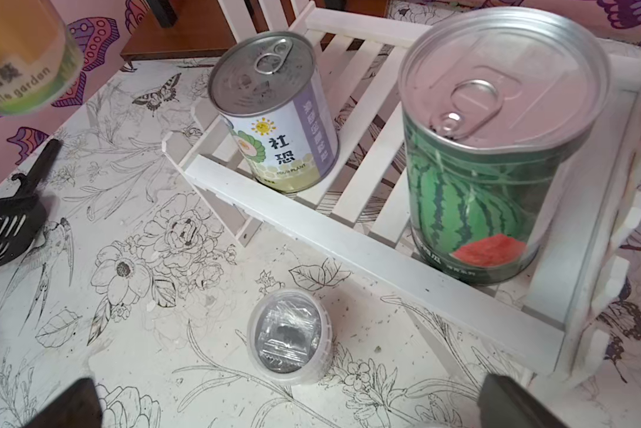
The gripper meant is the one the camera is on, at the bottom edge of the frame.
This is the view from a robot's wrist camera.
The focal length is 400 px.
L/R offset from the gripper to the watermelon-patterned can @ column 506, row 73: 85 mm right
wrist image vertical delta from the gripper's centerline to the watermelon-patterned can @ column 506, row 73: 51 mm up
